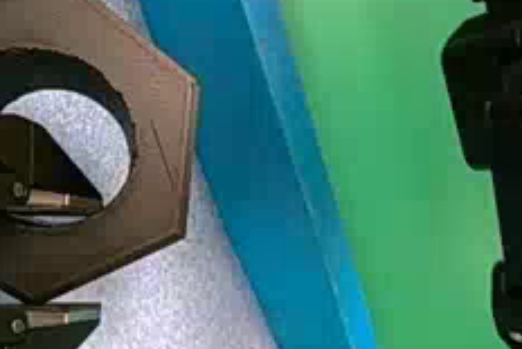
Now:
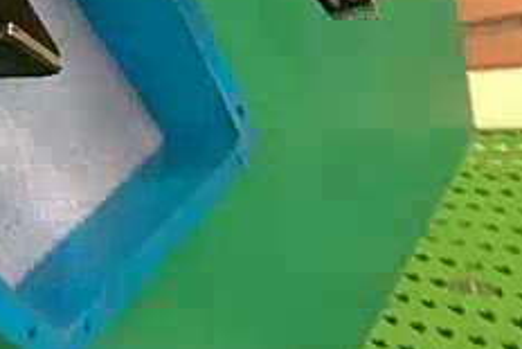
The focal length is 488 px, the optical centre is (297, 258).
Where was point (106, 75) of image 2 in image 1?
[230, 288]
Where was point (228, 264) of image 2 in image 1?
out of view
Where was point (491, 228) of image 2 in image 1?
out of view
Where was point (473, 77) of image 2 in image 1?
out of view
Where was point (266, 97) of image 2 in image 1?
[411, 300]
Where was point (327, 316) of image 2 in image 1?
out of view
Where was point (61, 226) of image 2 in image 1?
out of view
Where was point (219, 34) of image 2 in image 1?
[373, 234]
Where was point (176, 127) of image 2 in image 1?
out of view
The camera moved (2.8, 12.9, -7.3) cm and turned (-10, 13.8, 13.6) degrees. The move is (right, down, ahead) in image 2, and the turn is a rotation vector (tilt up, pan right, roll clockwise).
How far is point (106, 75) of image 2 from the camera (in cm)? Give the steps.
Match in image 1: (230, 288)
Lens distortion: small
Without the rotation = (230, 288) rotated by (10, -13.8, -13.6) degrees = (104, 233)
Parallax in y = 233 - 75 = 158 px
Pixels from centre = 233 - 258 = -25 px
Depth = (focal length · move down - pixels from centre · move ahead) / parallax = (488 · 12.9 - (-25) · (-7.3)) / 158 = (6295.2 - 182.5) / 158 = 6112.7 / 158 = 38.7 cm
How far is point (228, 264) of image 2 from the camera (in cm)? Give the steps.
Match in image 1: out of view, so can't triangulate
Depth ≈ 54.8 cm
